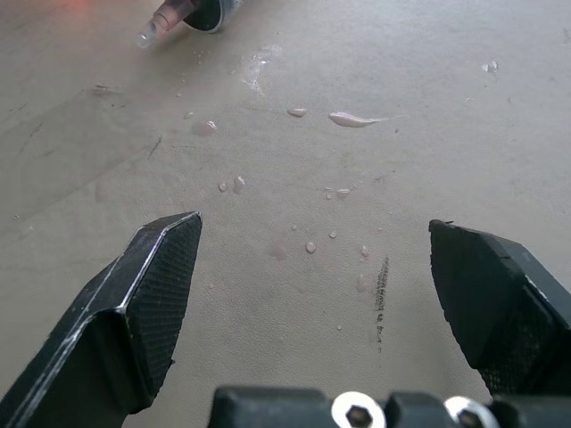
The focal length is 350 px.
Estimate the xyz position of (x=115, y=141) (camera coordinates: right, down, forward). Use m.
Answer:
(-0.074, -0.032, 0.156)

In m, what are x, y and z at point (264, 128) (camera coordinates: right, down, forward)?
(-0.008, -0.037, 0.155)

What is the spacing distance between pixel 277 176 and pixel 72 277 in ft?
0.273

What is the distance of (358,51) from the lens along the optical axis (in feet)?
0.582

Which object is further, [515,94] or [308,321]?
[515,94]

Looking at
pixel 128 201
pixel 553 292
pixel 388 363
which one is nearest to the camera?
pixel 553 292

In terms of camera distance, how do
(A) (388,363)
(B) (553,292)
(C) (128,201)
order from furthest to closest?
(C) (128,201), (A) (388,363), (B) (553,292)

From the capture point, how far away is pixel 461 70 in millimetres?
165

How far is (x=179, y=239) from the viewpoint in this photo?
8.5 cm

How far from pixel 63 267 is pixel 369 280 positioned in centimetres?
10.8

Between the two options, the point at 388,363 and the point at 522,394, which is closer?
the point at 522,394

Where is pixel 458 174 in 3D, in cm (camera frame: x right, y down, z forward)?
(6.7, -1.5, 13.4)

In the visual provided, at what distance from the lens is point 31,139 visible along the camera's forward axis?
0.520 feet

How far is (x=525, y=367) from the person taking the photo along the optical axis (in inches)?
2.50

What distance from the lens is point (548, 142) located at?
0.453 feet

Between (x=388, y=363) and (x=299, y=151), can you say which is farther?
(x=299, y=151)

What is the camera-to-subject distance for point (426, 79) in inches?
6.43

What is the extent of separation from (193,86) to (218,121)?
1.09 inches

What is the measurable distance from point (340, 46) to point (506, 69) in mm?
78

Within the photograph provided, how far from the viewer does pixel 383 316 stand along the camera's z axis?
0.359 feet

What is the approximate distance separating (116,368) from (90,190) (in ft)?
0.331

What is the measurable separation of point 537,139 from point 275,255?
0.376 feet

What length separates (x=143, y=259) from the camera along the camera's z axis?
6.9 centimetres
